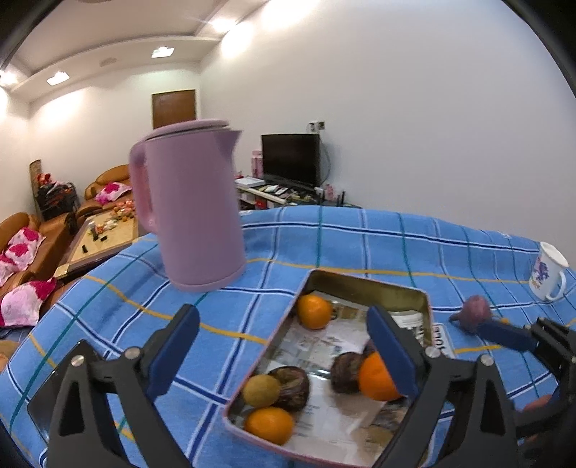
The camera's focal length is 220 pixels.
What's the depth to the tall pink kettle seen at 190,208 in inches? Round it.
10
Estimate how far the yellow-green fruit seen at 261,390 lies from the point at 433,356 in the physical scene. Report lengths in inches. Round it.
5
How far is it from the point at 381,187 over to the pink-walled metal tray seen at 362,284 in inches? Round it.
56
How far into the scene is the point at 286,93, counting from the camera in inches? Round it.
70
camera to the pink-walled metal tray seen at 362,284 distance pls
Report lengths in inches. Round it.
10
Would you say the point at 211,277 or the yellow-green fruit seen at 261,390 is farther from the camera?
point at 211,277
What is the distance between the camera and the point at 381,187 in inches? Round it.
56
